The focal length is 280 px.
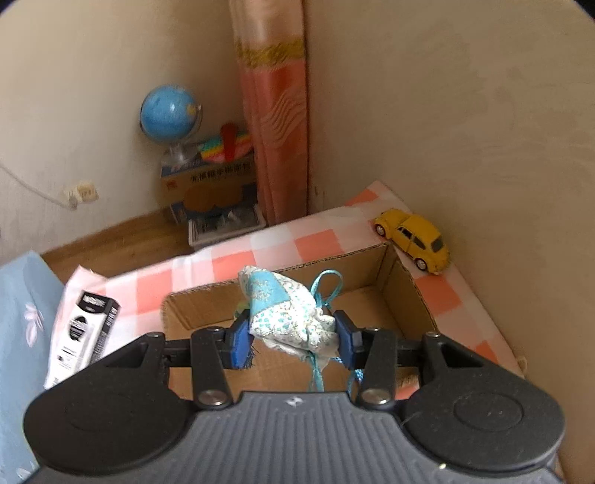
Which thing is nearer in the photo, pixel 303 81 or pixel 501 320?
pixel 501 320

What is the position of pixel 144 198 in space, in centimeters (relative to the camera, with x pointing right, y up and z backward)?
(-68.1, 23.8, -112.0)

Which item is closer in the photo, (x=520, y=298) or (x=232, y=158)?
(x=520, y=298)

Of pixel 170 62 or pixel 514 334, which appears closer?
pixel 514 334

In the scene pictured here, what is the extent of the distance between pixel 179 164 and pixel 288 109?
469mm

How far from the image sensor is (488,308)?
289 millimetres

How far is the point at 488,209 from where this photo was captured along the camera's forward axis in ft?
0.86

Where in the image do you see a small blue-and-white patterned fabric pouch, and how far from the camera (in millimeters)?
(286,313), 138 millimeters

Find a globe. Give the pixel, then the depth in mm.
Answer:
(169,113), 738 mm

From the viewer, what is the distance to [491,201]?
10.00 inches

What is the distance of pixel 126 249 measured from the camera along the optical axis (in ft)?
3.76

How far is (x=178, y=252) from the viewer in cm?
113.2

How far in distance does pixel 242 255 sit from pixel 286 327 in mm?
243

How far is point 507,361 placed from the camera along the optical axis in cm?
23.9

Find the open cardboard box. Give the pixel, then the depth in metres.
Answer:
[405, 283], 0.255 metres

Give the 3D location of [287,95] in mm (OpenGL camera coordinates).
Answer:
(-18, 395, -633)

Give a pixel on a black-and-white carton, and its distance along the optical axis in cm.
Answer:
(84, 331), 27.0 cm

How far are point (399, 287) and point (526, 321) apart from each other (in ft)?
0.55

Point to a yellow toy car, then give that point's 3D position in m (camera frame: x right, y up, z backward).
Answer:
(413, 240), at (0.152, 0.013, -0.333)

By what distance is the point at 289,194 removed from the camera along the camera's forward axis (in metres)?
0.87

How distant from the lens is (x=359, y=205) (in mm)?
426

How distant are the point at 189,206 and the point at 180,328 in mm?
793
